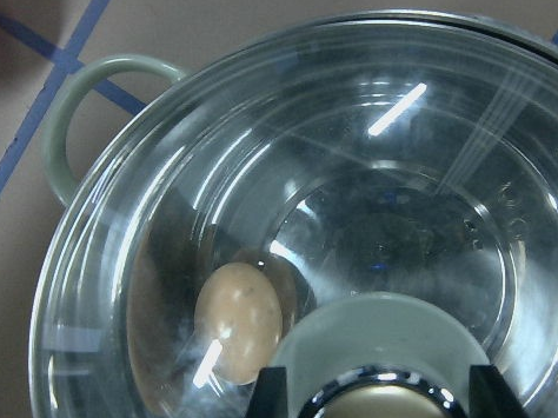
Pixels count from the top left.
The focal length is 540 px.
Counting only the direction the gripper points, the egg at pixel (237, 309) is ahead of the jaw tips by 9.3 cm.
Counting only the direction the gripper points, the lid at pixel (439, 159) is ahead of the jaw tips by 11.4 cm.
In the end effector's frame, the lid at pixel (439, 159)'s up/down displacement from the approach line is 6.6 cm up.
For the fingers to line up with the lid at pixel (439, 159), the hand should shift 3.9 cm right.
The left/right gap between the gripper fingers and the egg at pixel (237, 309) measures 5.8 cm left.
